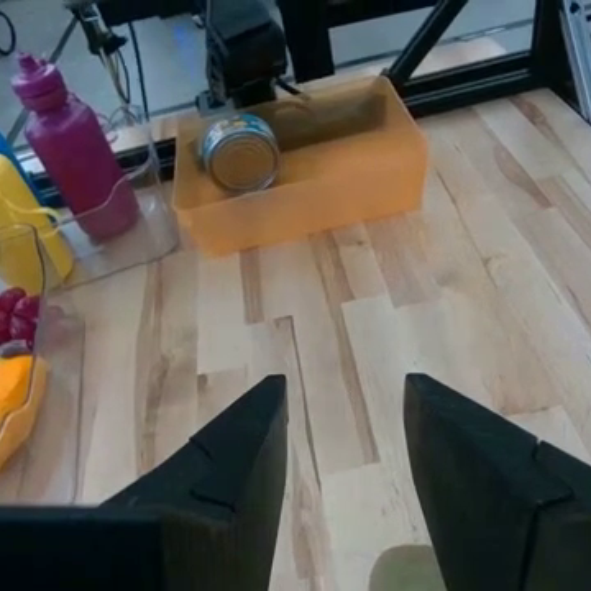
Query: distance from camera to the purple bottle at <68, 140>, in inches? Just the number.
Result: 20.8
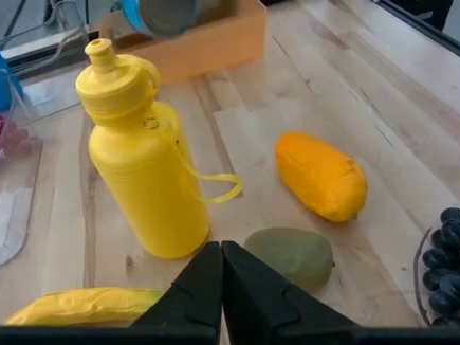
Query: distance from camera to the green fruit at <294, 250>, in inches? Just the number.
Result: 10.2
